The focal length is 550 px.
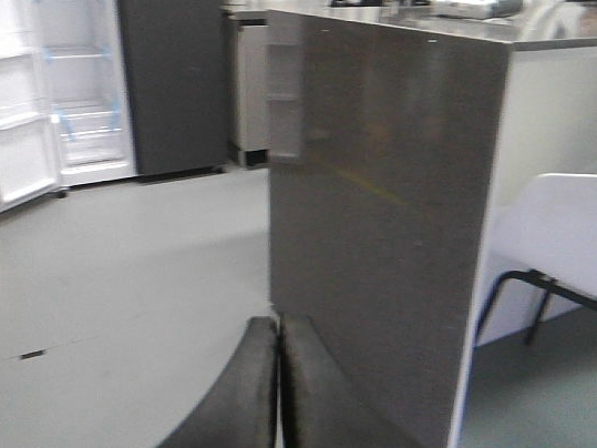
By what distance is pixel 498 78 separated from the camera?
2.841ft

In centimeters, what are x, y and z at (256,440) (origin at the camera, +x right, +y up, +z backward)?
(-0.6, -2.8, -7.2)

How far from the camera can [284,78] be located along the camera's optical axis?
1.432m

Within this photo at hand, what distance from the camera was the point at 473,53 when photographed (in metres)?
0.894

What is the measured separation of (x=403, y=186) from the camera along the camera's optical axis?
43.82 inches

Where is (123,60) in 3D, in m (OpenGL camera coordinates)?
(-0.830, 0.776, -2.567)

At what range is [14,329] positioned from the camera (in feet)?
5.400

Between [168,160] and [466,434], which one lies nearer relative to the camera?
[466,434]

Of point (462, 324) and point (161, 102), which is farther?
point (161, 102)

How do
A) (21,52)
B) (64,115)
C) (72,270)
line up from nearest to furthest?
1. (72,270)
2. (21,52)
3. (64,115)

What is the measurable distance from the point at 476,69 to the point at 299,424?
2.986 ft

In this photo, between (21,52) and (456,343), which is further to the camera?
(21,52)

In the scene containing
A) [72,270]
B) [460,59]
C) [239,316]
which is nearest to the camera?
[460,59]

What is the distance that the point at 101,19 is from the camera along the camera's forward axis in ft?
8.655

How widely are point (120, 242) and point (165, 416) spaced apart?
1.004 meters

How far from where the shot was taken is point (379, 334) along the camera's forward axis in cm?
129.7

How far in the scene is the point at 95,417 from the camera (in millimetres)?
1334

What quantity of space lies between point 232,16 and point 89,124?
0.899 m

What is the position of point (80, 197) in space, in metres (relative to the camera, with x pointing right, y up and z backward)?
(-1.047, 0.125, -2.596)

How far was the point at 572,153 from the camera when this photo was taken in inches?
45.40

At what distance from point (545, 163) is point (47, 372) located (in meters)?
1.325

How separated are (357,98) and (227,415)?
3.783 feet

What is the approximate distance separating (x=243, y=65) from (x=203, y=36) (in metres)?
0.273
